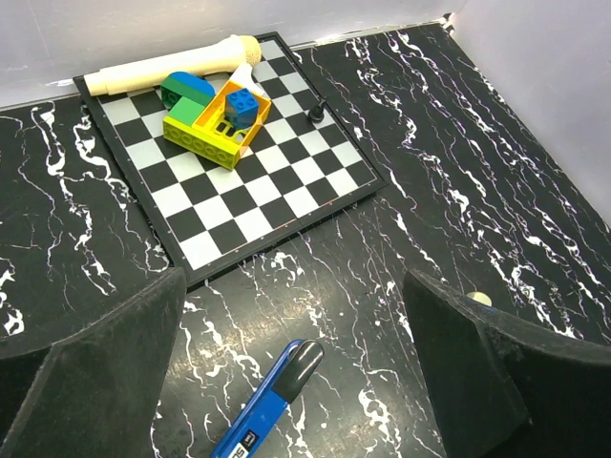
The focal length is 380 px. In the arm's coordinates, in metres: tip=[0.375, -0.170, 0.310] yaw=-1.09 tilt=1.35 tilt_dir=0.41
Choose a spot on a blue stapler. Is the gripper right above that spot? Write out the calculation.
Blue stapler: pixel (283, 384)
Where the gripper would land: (221, 365)
Error right in the picture: about 0.056 m
Error up in the picture: about -0.021 m
Picture right, in the arm's axes = (cos(yaw), sin(yaw)) = (cos(-1.09), sin(-1.09)) = (0.462, -0.887)
Picture up, in the arm's axes = (-sin(yaw), cos(yaw)) = (0.887, 0.462)
Move = error right * picture right + error up * picture up = 0.056 * (0.462, -0.887) + (-0.021) * (0.887, 0.462) = (0.007, -0.059) m
Goal = tip + move = (0.375, -0.170) + (0.007, -0.059) = (0.382, -0.229) m
Length of the move = sqrt(0.007^2 + (-0.059)^2) = 0.059 m
Lined up (within 0.02 m)? 0.059 >= 0.02, so no
